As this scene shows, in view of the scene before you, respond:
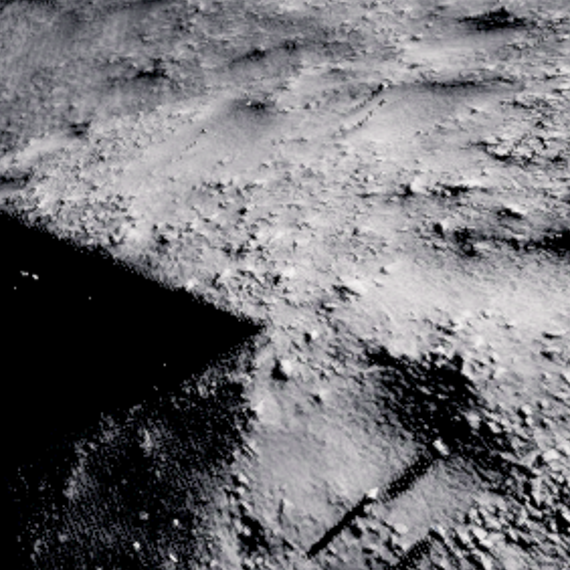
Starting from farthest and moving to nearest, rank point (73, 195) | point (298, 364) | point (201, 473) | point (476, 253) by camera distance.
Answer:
1. point (73, 195)
2. point (476, 253)
3. point (298, 364)
4. point (201, 473)

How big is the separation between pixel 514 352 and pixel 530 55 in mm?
3104

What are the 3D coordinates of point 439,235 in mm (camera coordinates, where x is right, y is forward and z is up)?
(683, 3106, 208)

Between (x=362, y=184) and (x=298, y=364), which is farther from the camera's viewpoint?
(x=362, y=184)

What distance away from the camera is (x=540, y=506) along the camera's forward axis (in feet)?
6.32

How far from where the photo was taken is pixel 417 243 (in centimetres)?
309

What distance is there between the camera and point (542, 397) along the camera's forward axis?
2.21 meters

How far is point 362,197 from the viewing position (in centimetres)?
360

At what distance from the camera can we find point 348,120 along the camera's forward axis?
15.2 ft

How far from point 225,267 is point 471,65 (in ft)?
8.69

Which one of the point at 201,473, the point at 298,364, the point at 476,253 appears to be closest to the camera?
the point at 201,473

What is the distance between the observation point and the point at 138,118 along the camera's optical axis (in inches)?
259

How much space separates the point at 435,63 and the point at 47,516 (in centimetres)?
419

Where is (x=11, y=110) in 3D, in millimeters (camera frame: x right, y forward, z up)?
(-3583, 8274, 2249)

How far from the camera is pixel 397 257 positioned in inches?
119

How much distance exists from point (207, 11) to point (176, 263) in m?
5.47

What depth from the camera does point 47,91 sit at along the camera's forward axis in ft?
27.0

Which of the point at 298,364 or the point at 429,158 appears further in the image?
the point at 429,158

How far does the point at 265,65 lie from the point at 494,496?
17.5 feet

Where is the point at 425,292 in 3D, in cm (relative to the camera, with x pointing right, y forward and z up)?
(56, 276, -4)

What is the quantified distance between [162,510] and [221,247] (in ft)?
5.32

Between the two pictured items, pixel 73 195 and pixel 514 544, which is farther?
pixel 73 195

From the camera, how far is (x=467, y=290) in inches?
107
